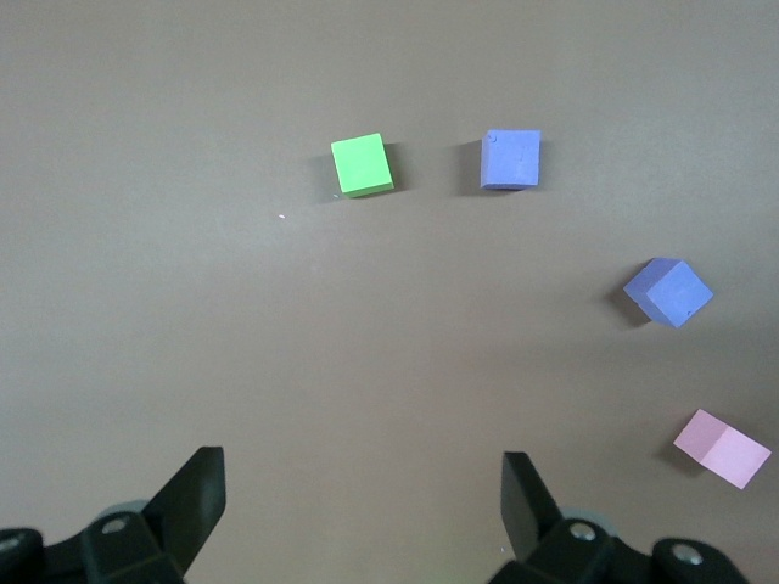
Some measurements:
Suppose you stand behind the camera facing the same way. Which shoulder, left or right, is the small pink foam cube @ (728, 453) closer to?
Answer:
Right
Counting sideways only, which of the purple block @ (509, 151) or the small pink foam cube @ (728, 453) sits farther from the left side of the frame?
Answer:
The small pink foam cube
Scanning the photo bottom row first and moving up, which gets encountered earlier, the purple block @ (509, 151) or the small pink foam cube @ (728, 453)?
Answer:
The small pink foam cube
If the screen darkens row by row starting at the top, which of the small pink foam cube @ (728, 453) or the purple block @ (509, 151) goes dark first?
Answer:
The purple block
